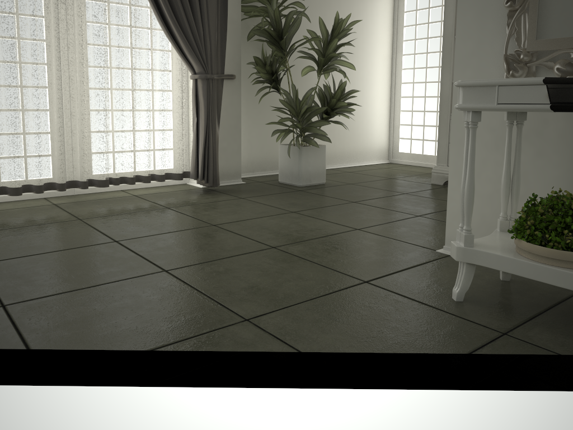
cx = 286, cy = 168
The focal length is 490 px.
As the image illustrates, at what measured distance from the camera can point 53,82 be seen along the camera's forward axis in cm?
342

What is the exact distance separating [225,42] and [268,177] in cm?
146

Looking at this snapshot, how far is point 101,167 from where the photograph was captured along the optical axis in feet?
11.9

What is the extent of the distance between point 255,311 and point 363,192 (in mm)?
2531

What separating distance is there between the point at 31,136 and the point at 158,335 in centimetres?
237

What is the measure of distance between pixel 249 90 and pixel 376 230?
2.46 m

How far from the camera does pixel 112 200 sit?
3672mm

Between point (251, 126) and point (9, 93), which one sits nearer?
point (9, 93)

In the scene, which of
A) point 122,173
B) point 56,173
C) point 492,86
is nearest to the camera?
point 492,86

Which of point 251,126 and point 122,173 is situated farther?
point 251,126

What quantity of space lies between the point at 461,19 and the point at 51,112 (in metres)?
2.73

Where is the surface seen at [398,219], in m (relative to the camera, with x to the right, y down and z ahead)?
(0.71, 0.32, 3.14)

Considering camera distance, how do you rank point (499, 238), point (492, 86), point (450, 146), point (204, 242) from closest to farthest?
point (492, 86), point (499, 238), point (450, 146), point (204, 242)

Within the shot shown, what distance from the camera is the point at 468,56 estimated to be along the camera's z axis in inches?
89.5

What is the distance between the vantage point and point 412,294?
6.19 ft

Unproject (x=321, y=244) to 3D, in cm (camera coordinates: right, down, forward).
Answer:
(18, 39, 254)

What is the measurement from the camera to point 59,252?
7.79 ft

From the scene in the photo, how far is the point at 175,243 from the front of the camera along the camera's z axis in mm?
2550

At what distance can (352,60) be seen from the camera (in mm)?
5711

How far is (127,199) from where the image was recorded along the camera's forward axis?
3.72 m

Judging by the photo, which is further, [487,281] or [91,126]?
[91,126]

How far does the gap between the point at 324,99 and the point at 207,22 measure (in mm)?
1224

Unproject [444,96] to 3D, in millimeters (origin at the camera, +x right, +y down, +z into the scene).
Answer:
(1434, -655, 4481)
